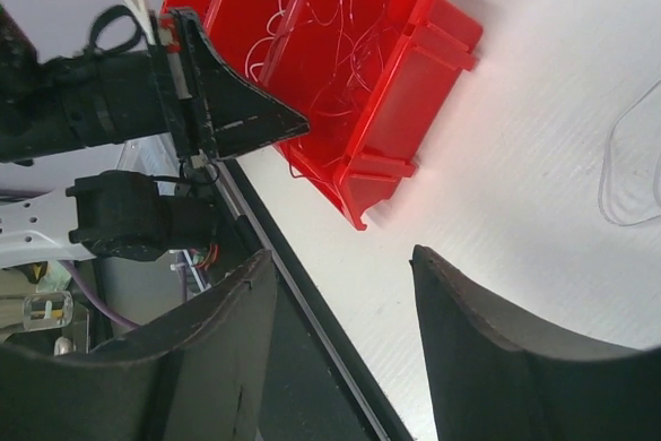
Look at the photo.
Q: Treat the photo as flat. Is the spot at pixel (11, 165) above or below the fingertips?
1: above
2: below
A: 1
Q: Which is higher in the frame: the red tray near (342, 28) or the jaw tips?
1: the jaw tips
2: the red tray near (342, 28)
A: 2
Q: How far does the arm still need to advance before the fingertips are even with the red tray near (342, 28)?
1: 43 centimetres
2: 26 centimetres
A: 2
